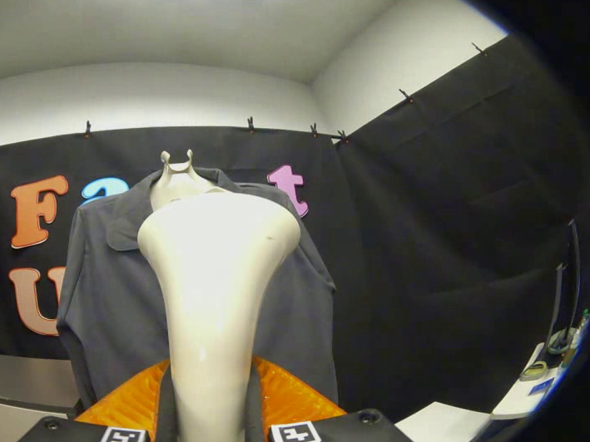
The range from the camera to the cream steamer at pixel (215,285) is 0.119m.
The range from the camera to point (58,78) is 1.449m.
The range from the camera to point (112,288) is 0.322m.
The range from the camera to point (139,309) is 0.329m.
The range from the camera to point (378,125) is 1.442m.
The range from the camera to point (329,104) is 2.627m.
